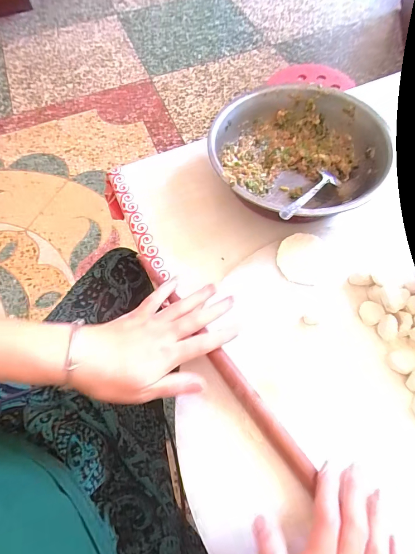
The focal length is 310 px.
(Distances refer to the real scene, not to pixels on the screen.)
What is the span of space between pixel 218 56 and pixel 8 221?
142.9cm

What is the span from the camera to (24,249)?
1176 millimetres

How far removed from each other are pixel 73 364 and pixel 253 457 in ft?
0.64

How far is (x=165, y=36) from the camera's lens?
6.118 ft

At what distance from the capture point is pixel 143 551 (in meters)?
0.36

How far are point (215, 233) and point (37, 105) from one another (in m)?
1.65

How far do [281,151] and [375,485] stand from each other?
1.462 ft

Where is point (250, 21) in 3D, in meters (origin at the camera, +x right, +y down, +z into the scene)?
(0.263, -1.554, 1.911)

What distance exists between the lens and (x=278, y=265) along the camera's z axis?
40.5 cm

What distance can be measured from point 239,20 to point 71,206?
1639mm

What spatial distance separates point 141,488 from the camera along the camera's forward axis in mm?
387

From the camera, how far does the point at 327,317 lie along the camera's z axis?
1.217 feet

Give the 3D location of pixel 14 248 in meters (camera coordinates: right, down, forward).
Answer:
(-0.725, -0.108, 1.181)

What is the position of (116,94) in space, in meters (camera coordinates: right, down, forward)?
(-0.467, -0.936, 1.607)

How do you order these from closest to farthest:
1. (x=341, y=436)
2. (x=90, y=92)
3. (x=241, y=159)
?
(x=341, y=436) → (x=241, y=159) → (x=90, y=92)

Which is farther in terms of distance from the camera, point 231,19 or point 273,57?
point 231,19

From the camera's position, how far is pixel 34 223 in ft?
4.00

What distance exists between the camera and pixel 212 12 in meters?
2.00

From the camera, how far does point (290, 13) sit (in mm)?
1944

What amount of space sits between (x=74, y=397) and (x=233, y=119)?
0.45 m

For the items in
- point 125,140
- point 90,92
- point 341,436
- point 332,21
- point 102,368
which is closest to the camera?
point 102,368

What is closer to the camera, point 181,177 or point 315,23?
point 181,177

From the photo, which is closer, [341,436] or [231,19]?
[341,436]
